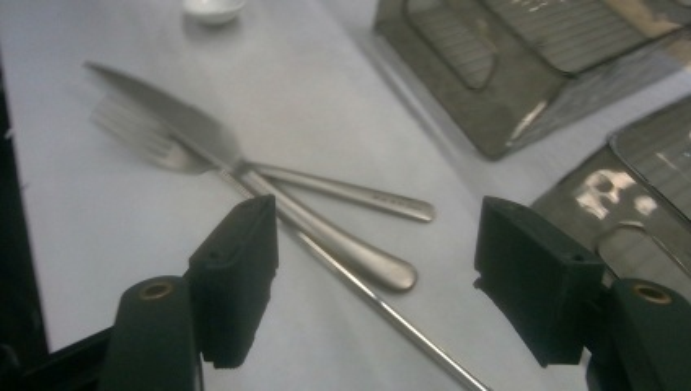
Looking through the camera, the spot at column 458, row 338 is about 7.0 inches away.
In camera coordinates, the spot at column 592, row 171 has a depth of 6.4 inches.
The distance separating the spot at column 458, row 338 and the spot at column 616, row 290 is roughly 5.1 inches.
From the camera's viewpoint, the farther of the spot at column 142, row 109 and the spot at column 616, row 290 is the spot at column 142, row 109.
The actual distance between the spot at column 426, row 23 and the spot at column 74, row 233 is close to 9.3 inches.
